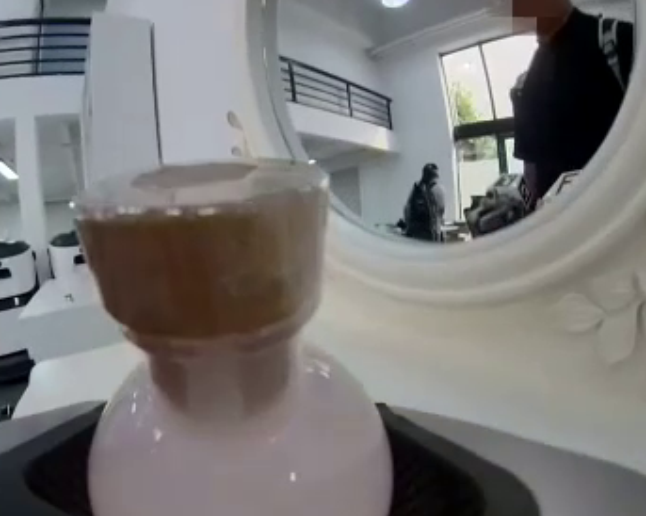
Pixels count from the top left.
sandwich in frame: 0
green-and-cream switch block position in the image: not visible
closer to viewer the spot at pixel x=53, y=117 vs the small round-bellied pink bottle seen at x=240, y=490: small round-bellied pink bottle seen at x=240, y=490
